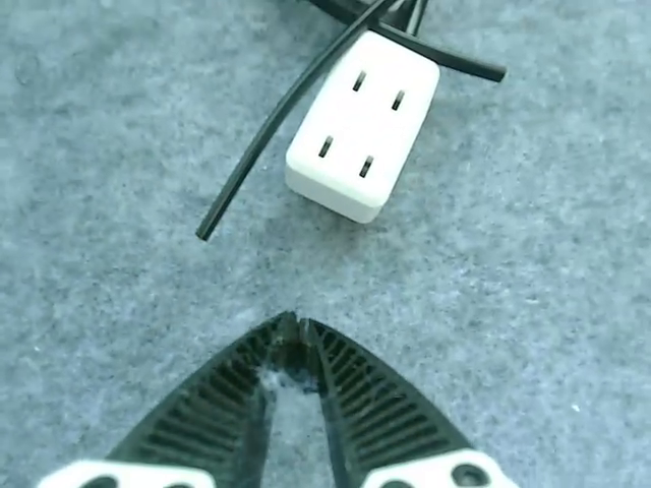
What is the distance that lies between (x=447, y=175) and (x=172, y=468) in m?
0.112

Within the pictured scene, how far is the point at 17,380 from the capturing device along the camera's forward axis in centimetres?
13.8

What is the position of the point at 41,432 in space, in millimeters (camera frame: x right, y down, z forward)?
(-88, 55, 136)

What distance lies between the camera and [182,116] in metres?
0.152

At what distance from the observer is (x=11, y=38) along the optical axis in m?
0.157

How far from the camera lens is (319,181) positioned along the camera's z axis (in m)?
0.125

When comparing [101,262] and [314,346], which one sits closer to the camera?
[314,346]

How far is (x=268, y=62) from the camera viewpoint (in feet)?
0.509

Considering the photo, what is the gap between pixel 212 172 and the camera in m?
0.148

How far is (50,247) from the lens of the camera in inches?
5.66

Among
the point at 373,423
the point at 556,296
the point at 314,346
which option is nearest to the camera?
the point at 373,423

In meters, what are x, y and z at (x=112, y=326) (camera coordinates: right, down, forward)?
(-0.069, 0.025, 0.140)

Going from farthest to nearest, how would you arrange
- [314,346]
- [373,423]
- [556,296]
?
[556,296], [314,346], [373,423]

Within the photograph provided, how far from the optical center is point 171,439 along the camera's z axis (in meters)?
0.084

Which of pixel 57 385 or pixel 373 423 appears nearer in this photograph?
pixel 373 423

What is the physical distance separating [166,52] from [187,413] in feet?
0.399

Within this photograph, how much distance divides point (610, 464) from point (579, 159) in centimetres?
9.3

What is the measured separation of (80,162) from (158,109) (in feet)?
0.098

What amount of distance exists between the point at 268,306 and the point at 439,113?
3.31 inches

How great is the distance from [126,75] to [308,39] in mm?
62

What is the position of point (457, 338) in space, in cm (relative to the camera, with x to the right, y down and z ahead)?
(3.6, 2.8, 13.9)

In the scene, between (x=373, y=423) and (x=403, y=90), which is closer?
(x=373, y=423)

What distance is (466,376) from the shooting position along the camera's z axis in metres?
0.138
